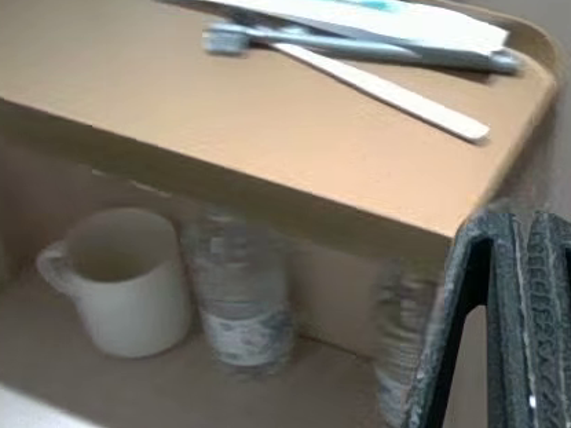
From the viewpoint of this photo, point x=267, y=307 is 71.5 centimetres away.
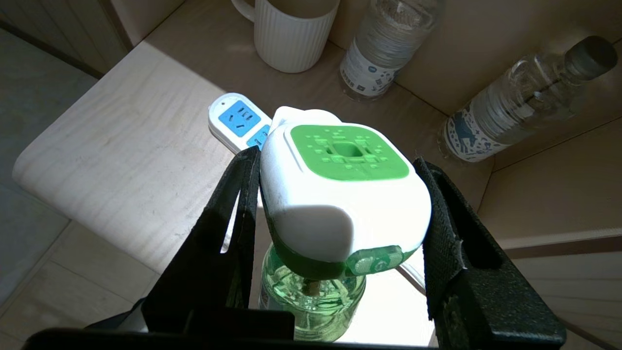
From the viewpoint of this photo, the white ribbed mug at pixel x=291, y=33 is 34.8 centimetres away.
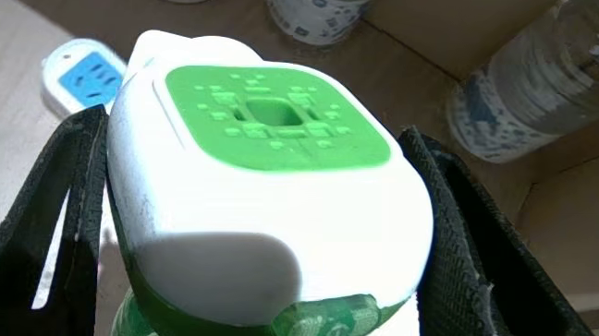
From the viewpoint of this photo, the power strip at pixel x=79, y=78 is 37.6 centimetres away.
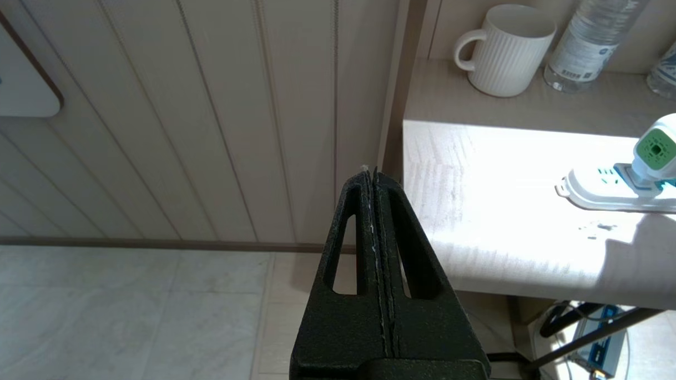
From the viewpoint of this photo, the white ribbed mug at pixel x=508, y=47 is 49.8 centimetres away.
